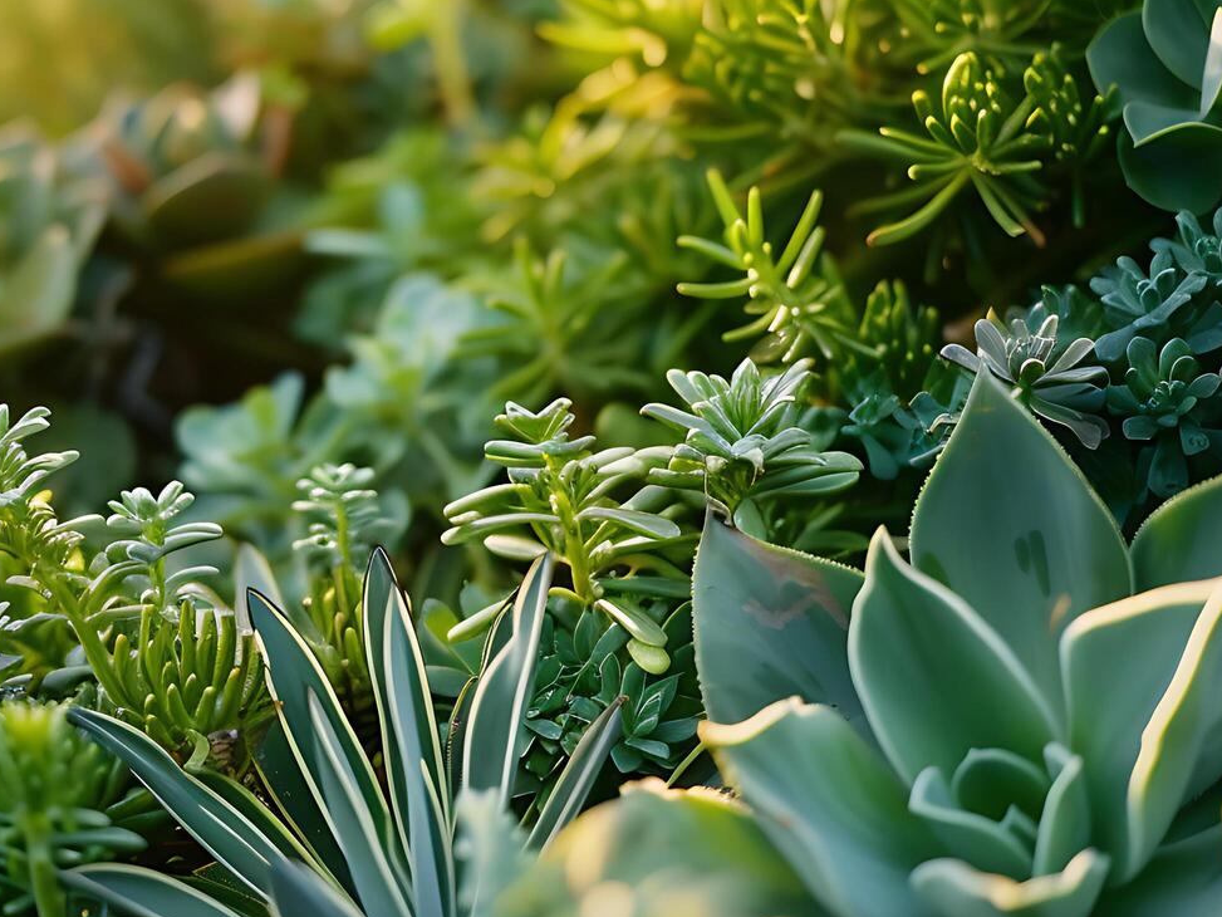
[INFO] the fleshy leaf at 1015,531 grip opening: 5 centimetres.
[INFO] camera depth of the fleshy leaf at 1015,531: 47 centimetres.
